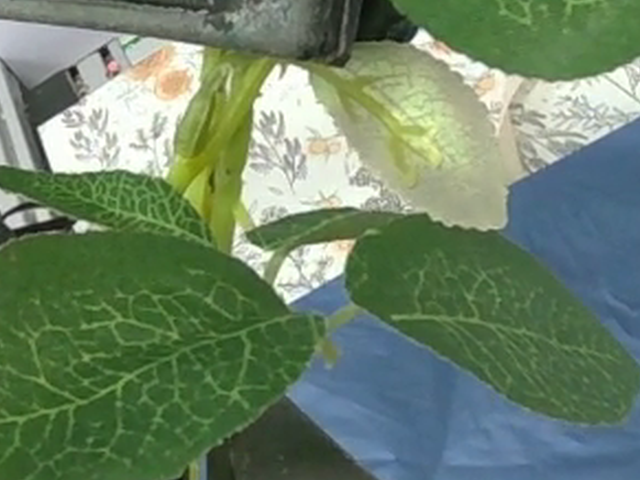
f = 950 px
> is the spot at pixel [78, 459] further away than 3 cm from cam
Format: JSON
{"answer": true}
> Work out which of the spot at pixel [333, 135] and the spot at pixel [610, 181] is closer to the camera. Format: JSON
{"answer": "spot at pixel [610, 181]"}
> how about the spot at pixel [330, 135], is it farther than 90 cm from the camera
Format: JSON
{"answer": false}
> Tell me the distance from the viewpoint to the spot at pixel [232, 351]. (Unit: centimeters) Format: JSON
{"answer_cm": 9}
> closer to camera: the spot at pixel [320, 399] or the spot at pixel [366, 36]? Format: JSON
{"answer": "spot at pixel [366, 36]"}
